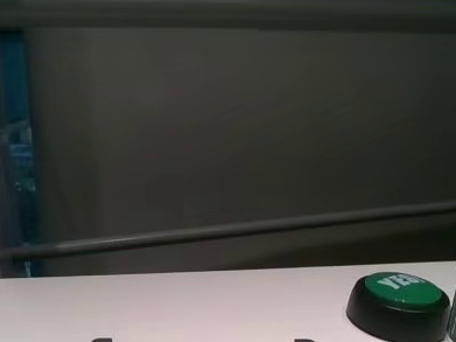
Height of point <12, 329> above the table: 0 cm
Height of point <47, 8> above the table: 31 cm
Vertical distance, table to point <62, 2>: 32 cm
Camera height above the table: 22 cm
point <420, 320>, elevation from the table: 2 cm
